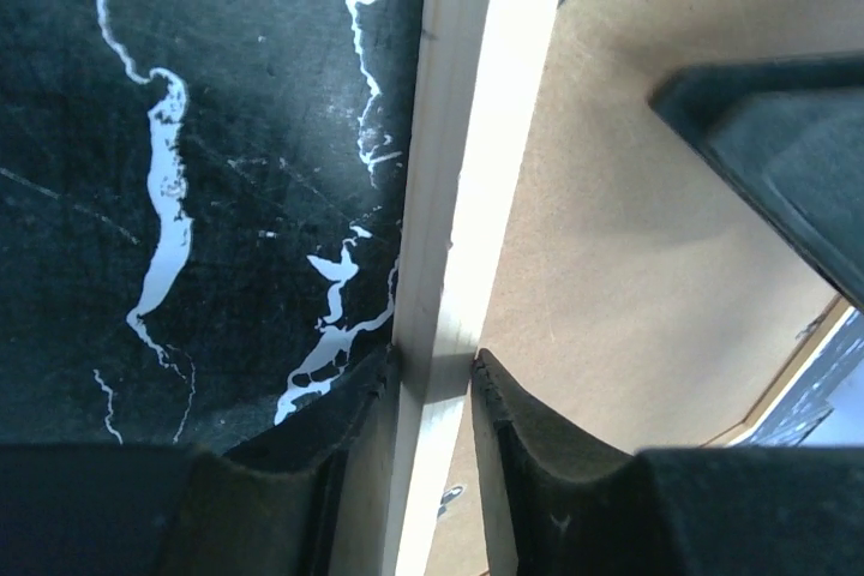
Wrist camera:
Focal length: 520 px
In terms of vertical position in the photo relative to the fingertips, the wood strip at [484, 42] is further up.
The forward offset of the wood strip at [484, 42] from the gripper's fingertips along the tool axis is 0.9 centimetres.
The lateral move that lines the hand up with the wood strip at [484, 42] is 1.0 centimetres to the right.
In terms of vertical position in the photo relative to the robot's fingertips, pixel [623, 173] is further up.
